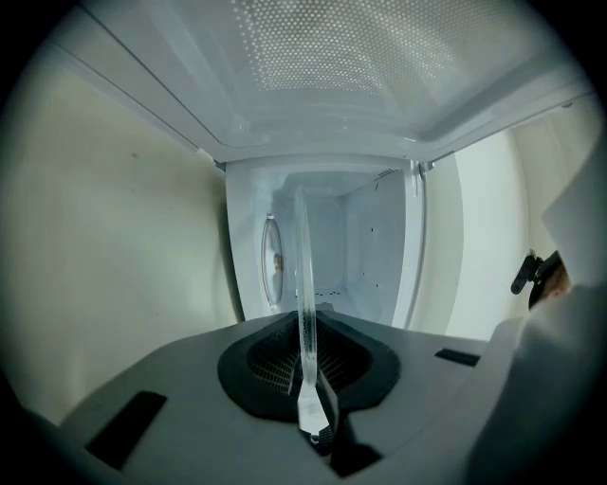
the spot at pixel <279, 167> camera distance = 133 millimetres
the spot at pixel <184, 167> camera distance = 99 millimetres
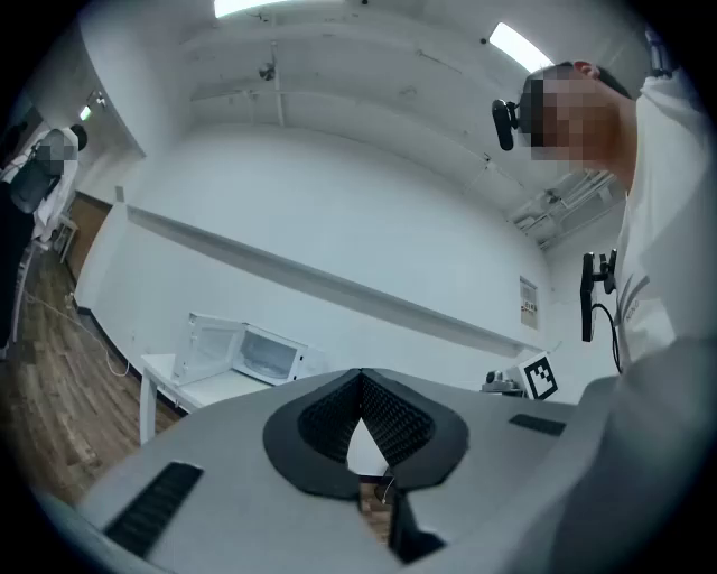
the spot at pixel <378, 204> camera distance = 1376 millimetres
the spot at pixel <207, 252> camera distance = 1150 millimetres
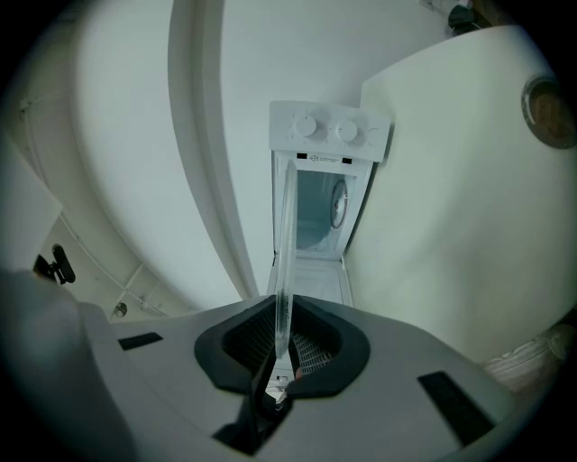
the spot at pixel <242, 166> camera distance = 646 millimetres
the spot at pixel <326, 215> camera distance = 642 millimetres
